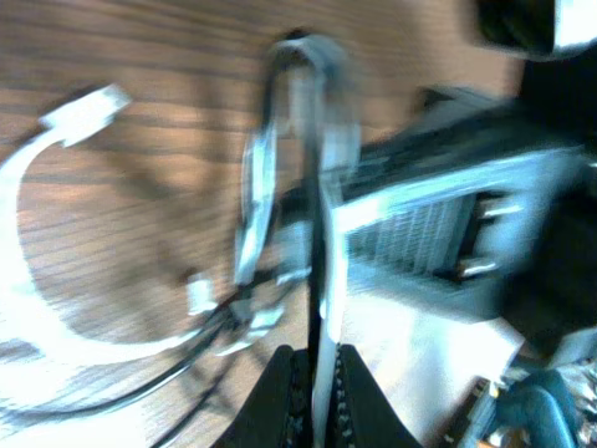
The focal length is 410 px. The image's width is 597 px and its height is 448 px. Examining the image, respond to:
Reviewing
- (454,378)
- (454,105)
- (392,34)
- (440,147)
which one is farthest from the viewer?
(454,378)

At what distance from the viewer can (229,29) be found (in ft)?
0.75

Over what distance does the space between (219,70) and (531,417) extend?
188.7 centimetres

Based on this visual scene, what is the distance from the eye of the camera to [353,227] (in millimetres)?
109

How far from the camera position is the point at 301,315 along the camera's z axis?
0.30m

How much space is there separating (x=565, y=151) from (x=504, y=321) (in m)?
0.06

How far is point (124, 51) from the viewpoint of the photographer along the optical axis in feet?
0.62

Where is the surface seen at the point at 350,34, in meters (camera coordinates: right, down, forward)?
(0.040, -0.147, 0.311)

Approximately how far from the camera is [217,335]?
24.1 centimetres

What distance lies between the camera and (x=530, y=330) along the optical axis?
12.3 centimetres

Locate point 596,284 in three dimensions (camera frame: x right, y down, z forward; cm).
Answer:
(8.5, 1.7, 11.1)

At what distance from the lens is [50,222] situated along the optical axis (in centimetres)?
17.2

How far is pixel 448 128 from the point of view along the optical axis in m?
0.12

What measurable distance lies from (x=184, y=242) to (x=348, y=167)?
132mm

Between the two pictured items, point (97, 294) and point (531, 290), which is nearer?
point (531, 290)

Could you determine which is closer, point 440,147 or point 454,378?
point 440,147

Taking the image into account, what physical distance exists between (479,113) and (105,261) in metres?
0.17

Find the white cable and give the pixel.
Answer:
(336, 268)
